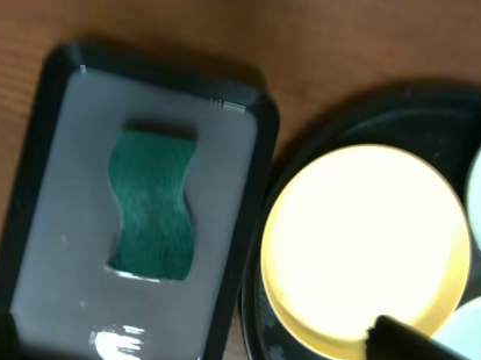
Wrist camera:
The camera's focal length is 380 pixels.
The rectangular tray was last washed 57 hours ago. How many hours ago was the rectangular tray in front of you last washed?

The rectangular tray was last washed 57 hours ago.

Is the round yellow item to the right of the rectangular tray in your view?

Yes, it is.

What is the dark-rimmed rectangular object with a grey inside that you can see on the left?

A tray.

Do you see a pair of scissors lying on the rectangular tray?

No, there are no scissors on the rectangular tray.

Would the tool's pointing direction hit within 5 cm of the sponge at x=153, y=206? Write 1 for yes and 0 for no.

0

